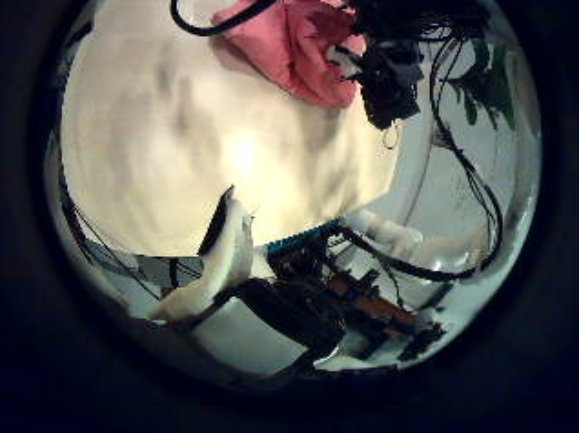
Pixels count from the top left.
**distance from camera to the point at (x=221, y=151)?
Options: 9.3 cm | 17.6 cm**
17.6 cm

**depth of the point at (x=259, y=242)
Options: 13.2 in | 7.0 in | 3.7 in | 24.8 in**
13.2 in

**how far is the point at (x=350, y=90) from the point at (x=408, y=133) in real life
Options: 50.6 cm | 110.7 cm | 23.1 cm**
110.7 cm

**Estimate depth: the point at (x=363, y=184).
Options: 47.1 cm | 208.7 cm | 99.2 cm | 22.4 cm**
47.1 cm

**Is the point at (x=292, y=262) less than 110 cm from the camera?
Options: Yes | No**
Yes

